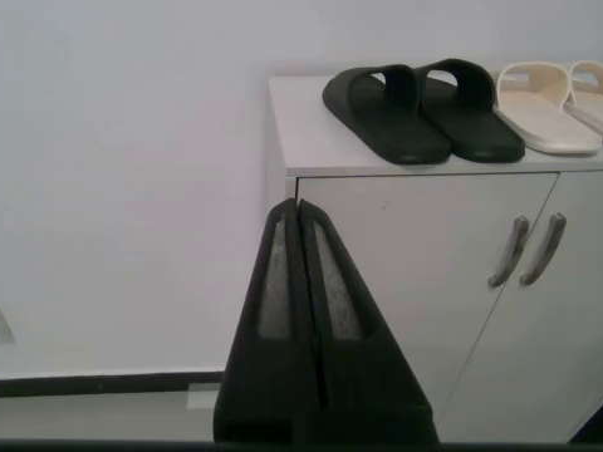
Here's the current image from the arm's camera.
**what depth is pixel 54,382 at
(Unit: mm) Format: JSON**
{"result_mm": 820}

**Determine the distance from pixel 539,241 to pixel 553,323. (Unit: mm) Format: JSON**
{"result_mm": 156}

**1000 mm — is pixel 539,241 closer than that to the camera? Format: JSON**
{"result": true}

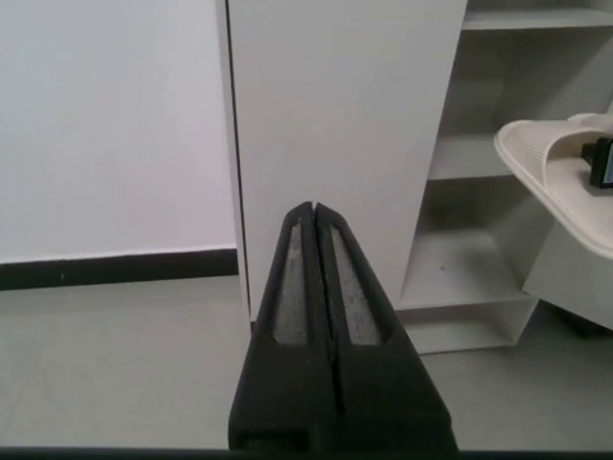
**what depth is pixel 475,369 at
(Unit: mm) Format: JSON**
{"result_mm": 760}

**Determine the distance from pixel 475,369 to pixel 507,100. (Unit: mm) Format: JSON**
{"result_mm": 472}

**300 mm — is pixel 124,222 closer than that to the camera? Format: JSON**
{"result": false}

